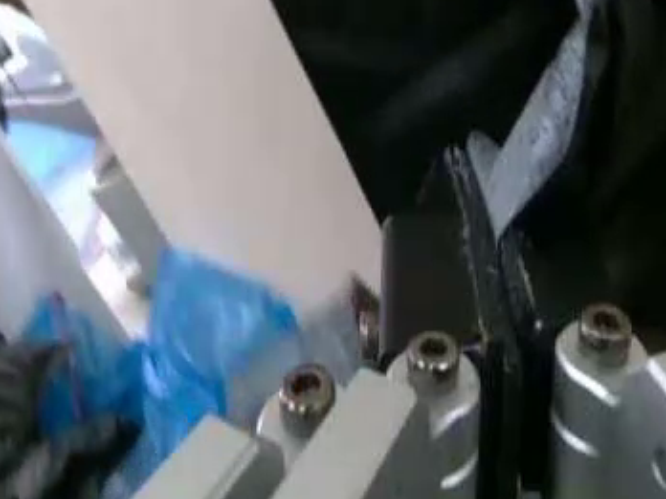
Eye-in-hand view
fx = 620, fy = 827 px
- What's the 3D distance the spot at <106, 37> to the spot at <6, 169>?
- 74.1 cm
- Is it the spot at <106, 37> or the spot at <481, 71> that's closer to the camera?
- the spot at <481, 71>
- From the camera, how far is the spot at <6, 169>?
- 129.2 cm
- How much distance separates the camera from the spot at <186, 86>?
- 64.6 cm
- closer one? the spot at <192, 146> / the spot at <73, 373>
- the spot at <192, 146>
